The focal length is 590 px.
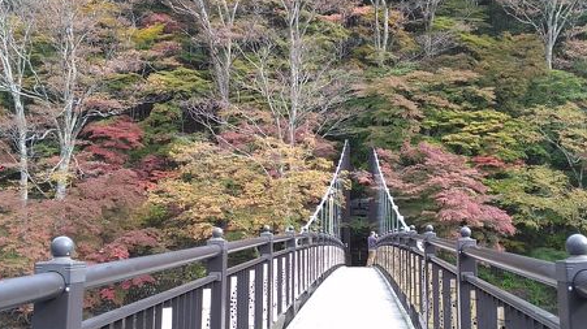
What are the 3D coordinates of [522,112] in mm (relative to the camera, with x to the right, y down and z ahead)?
(8115, -1839, 20392)

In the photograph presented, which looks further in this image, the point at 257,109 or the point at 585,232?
the point at 257,109

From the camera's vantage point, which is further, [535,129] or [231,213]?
[535,129]

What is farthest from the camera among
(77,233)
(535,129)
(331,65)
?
(331,65)

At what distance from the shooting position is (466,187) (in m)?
16.0

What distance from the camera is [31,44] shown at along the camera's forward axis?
19608mm

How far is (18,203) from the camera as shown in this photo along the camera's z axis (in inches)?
558

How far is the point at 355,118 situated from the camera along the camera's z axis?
23.6m

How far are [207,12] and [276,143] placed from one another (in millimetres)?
8774

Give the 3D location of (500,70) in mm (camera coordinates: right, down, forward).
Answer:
(7715, -3493, 21474)

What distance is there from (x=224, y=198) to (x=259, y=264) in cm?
1074

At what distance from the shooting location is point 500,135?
19.1 metres

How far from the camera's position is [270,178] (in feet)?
52.1

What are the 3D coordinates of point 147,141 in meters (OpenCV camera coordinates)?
(-5.00, -0.82, 20.95)

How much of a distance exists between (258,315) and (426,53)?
72.8 feet

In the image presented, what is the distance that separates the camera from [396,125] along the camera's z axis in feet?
69.5

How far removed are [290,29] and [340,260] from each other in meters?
8.58

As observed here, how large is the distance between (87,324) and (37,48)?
2054cm

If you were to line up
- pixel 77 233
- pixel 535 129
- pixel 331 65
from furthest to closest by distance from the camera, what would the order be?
pixel 331 65 → pixel 535 129 → pixel 77 233

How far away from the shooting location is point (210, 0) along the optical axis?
22.6 metres

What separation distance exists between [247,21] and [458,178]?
10.6 meters

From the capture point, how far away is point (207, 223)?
15.4 metres

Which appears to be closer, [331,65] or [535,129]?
[535,129]
